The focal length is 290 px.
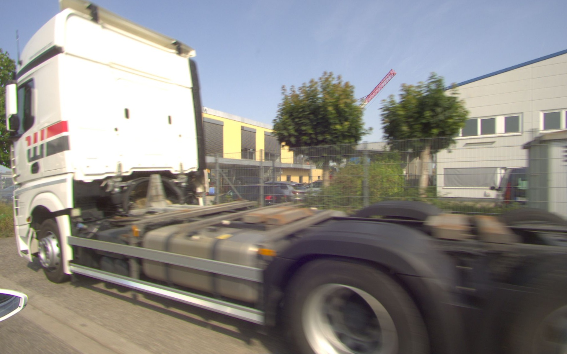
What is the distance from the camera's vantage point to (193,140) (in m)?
5.59

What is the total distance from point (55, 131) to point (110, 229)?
1.46m

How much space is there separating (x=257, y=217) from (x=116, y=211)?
8.41 feet

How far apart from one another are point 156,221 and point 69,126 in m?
1.76

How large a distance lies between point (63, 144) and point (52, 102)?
628mm

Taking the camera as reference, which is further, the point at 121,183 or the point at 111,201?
the point at 111,201

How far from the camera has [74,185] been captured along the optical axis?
387 cm

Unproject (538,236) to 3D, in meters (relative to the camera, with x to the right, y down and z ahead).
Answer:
(2.30, 0.47, 2.62)

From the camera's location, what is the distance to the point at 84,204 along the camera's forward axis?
4148 mm

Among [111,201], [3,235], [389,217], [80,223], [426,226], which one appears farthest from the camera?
[3,235]

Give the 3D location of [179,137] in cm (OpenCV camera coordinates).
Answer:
(-191, -80, 528)

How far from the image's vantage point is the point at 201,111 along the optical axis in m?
5.74

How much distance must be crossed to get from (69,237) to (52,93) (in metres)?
1.88

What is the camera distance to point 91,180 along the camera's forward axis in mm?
4051

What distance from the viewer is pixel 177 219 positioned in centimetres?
370

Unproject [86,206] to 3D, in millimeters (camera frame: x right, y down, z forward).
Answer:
(-2862, 330, 4212)

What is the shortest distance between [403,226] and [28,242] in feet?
18.8

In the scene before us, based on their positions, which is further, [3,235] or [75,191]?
[3,235]

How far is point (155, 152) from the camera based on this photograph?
4880mm

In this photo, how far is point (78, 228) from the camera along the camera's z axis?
3.98 metres

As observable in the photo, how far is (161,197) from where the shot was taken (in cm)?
488

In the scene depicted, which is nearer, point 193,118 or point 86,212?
point 86,212

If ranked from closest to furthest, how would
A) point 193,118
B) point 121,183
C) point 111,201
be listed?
point 121,183, point 111,201, point 193,118
